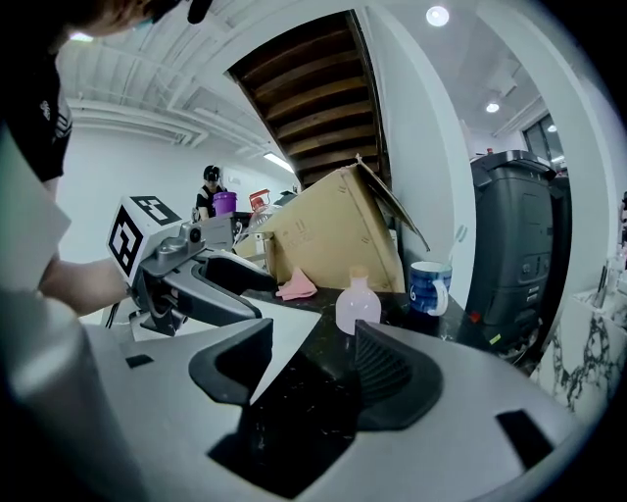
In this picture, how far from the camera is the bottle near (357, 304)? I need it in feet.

0.7 feet.

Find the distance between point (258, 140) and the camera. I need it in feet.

It's roughly 7.6 feet from the lens.

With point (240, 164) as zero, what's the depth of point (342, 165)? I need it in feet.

I'd say -1.5 feet.

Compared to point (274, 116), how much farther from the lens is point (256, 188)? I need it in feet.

I'd say 5.2 feet.

